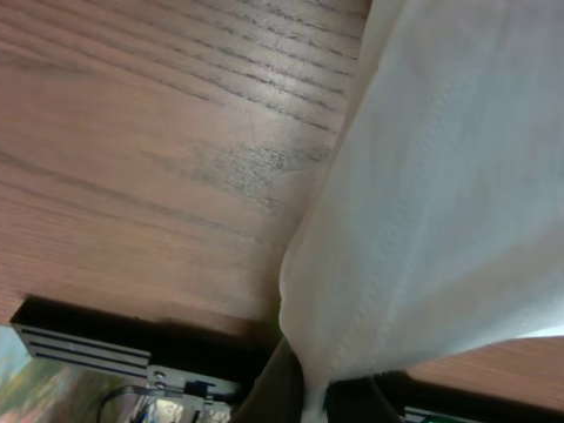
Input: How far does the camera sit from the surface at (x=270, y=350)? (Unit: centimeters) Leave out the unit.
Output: 29.9
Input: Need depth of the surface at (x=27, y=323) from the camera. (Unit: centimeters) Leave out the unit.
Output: 29.2
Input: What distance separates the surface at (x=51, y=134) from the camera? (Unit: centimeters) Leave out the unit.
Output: 18.4
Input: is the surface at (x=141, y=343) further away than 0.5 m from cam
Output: No.
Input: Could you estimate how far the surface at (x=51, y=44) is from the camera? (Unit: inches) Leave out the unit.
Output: 6.0
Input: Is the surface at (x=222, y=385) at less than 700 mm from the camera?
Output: Yes.
